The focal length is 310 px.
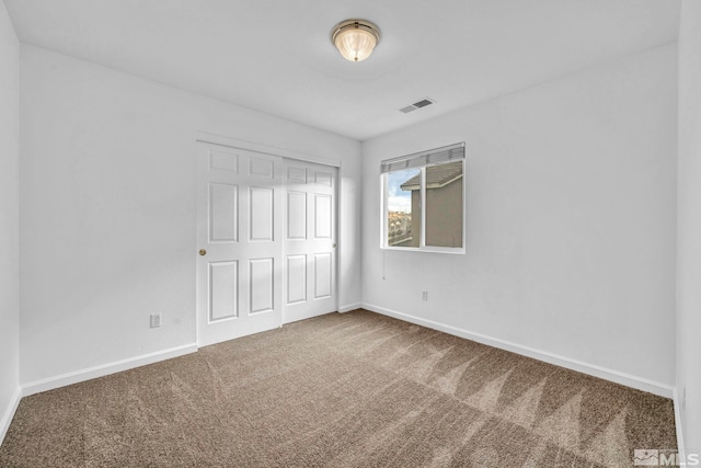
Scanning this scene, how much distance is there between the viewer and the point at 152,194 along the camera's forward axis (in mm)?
2684

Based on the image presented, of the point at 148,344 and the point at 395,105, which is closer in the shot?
the point at 148,344

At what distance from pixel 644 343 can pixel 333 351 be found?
2.41 metres

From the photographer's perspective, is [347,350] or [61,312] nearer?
[61,312]

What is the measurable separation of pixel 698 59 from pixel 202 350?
376cm

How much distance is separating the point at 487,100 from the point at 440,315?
2.30 meters

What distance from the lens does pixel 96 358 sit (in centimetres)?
242

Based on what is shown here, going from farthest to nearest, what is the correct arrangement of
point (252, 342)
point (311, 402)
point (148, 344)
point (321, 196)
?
point (321, 196)
point (252, 342)
point (148, 344)
point (311, 402)

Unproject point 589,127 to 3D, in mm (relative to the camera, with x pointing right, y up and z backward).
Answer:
(1881, 835, -2443)

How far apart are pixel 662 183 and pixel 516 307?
1413mm

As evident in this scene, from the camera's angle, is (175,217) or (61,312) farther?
(175,217)

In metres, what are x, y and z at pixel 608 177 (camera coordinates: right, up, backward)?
(1.96, 0.43, -2.36)

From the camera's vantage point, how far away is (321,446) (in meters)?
1.67

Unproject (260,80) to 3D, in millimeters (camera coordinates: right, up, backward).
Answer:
(-781, 1325, -2686)

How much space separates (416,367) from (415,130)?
263 centimetres

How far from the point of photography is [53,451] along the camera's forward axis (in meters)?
1.62

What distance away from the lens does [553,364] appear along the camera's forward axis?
2.64 meters

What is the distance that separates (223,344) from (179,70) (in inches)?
98.6

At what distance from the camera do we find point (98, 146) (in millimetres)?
2424

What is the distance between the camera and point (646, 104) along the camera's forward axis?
220cm

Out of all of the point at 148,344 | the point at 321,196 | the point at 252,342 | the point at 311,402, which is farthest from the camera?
the point at 321,196

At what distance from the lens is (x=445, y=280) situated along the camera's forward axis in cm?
347

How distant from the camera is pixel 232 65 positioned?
2443 mm
